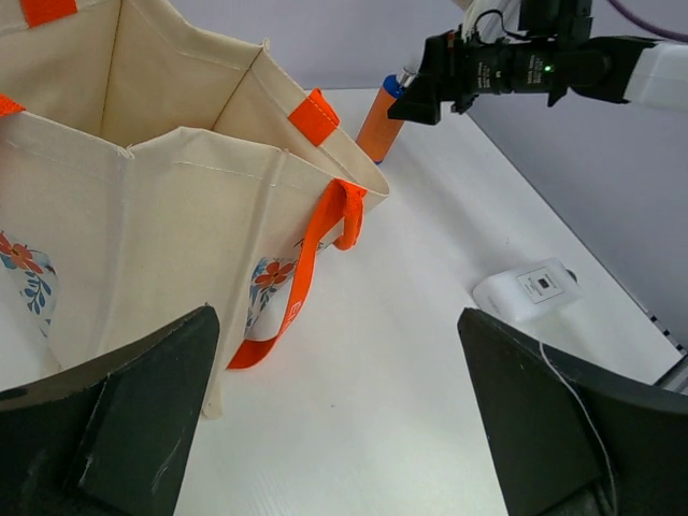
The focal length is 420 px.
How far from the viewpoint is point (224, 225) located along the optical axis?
0.308 m

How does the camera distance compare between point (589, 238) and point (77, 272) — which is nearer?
point (77, 272)

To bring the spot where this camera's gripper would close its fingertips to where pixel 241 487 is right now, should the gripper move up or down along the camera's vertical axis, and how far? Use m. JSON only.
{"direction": "down", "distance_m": 0.180}

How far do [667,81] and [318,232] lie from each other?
355 mm

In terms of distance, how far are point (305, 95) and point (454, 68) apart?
0.227m

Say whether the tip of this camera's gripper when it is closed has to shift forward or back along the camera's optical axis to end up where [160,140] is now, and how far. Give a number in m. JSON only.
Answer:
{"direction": "forward", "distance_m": 0.094}

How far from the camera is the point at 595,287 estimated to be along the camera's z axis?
0.713 metres

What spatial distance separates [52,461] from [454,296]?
559mm

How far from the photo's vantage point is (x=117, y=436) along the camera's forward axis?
3.31 inches

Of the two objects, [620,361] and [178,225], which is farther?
[620,361]

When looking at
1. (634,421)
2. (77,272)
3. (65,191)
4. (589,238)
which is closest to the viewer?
(634,421)

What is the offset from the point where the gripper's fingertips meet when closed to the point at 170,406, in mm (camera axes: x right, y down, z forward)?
(-44, 19, -41)

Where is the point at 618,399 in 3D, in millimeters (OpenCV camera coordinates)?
(45, 23, 68)

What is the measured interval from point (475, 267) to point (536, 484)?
0.570 metres

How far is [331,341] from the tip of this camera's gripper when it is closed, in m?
0.340

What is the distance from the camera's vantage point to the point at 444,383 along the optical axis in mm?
501

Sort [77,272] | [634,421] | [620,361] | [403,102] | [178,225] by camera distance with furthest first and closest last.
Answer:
[620,361] → [403,102] → [178,225] → [77,272] → [634,421]

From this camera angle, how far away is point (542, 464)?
89 mm

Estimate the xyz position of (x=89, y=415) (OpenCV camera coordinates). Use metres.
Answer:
(-0.046, 0.028, 0.075)

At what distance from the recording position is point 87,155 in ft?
0.718

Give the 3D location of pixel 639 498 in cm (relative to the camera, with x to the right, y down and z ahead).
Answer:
(4.5, 3.6, 6.3)

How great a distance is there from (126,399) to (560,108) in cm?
93.9

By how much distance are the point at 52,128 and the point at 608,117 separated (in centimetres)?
86.2

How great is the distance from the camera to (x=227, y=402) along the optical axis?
0.404 m

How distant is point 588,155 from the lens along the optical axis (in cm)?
80.6

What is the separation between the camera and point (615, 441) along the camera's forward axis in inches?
2.55
